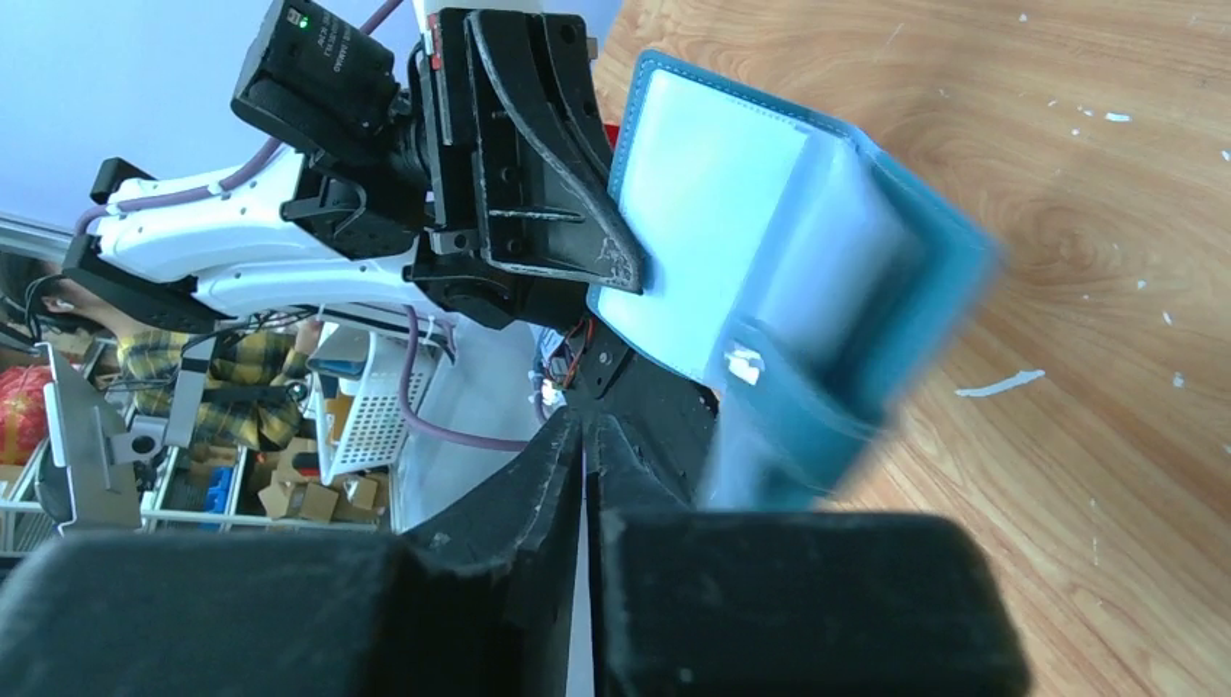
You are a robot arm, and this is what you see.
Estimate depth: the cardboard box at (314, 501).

4134 mm

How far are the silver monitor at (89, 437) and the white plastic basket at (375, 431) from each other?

328 mm

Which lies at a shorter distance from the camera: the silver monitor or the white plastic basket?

the silver monitor

